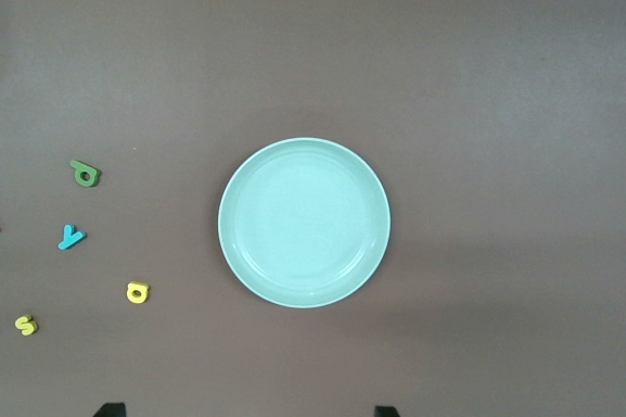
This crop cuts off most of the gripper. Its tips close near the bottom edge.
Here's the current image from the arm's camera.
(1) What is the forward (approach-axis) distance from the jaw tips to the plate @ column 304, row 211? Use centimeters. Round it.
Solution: ~35 cm
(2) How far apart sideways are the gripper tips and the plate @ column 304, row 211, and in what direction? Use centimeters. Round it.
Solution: right by 4 cm
